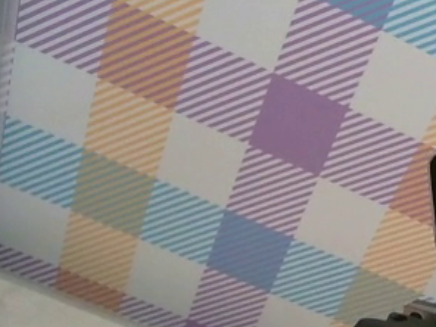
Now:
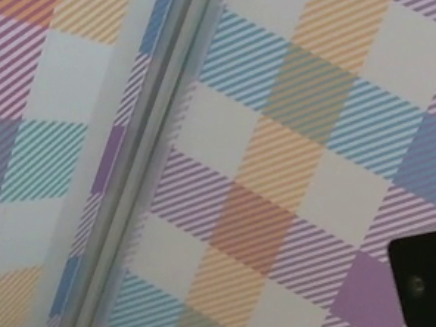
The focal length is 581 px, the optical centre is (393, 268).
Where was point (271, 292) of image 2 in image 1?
[181, 127]
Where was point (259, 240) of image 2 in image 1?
[158, 69]
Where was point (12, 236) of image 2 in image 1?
out of view
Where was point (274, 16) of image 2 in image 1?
out of view
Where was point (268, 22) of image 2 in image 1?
out of view
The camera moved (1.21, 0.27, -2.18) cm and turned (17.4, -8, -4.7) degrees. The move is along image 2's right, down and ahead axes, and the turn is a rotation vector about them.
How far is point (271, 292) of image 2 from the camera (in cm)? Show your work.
Match in image 1: (181, 127)
Lens distortion: small
Without the rotation = (181, 127) rotated by (-17.4, 8, 4.7) degrees = (278, 296)
Shift in x = 278 - 271 = 7 px, too small to triangulate
Depth ~ 72.0 cm
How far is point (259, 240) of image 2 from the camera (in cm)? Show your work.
Match in image 1: (158, 69)
Lens distortion: small
Without the rotation = (158, 69) rotated by (-17.4, 8, 4.7) degrees = (267, 244)
Shift in x = 267 - 259 = 8 px, too small to triangulate
Depth ~ 71.0 cm
